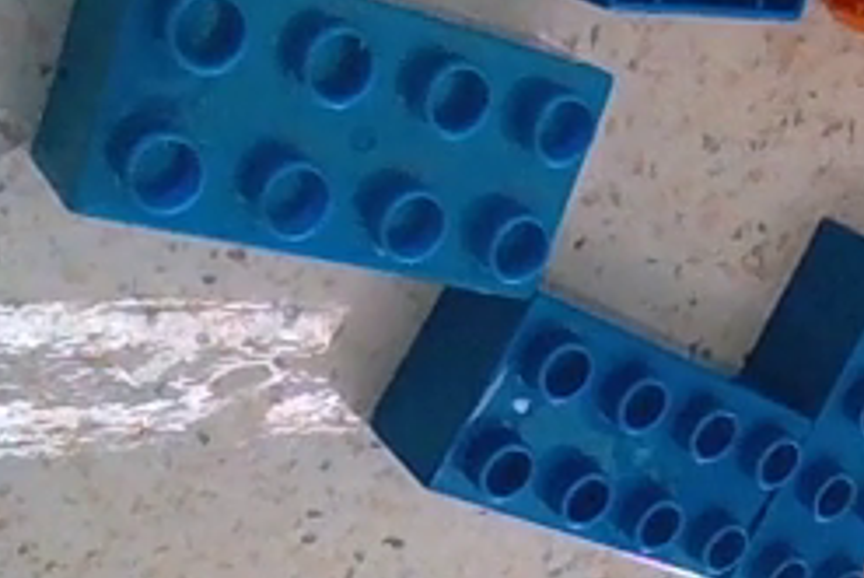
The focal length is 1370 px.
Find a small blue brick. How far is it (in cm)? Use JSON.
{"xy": [543, 415], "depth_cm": 19.1}
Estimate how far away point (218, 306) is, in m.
0.183
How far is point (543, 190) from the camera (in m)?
0.175
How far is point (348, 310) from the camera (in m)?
0.192
